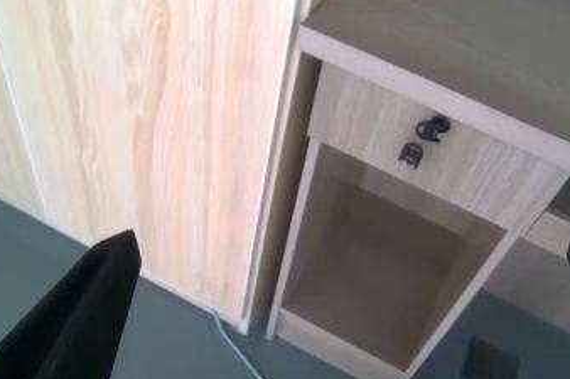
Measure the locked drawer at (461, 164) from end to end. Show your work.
Real size: about 28.7 cm
Endpoints: (316, 97), (547, 205)
Size in the image = sqrt((547 - 316)^2 + (205 - 97)^2) = 255 px
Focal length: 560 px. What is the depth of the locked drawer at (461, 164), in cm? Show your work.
Depth = focal length * real size / size in the image = 560 * 28.7 / 255 = 63.0 cm
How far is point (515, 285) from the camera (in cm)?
124.6
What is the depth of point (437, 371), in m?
1.178
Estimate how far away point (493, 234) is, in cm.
75.0
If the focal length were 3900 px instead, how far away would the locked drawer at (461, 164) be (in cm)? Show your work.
Depth = focal length * real size / size in the image = 3900 * 28.7 / 255 = 438.9 cm
